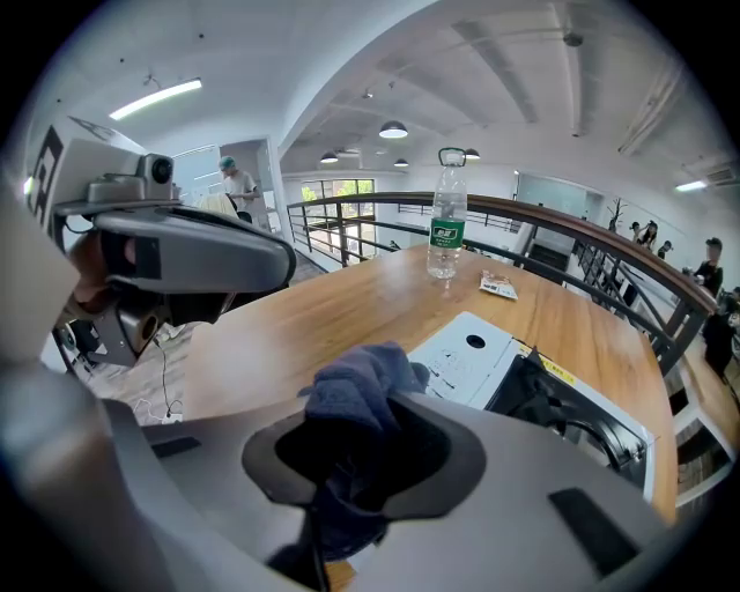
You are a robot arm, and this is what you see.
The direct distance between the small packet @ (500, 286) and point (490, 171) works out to 582.1 cm.
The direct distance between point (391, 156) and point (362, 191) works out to 152.0 cm.
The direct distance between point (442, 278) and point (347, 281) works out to 27.2 cm.
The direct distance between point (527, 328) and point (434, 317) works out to 20.7 cm.
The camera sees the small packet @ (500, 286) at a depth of 38.8 cm.
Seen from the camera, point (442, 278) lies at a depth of 47.8 cm.
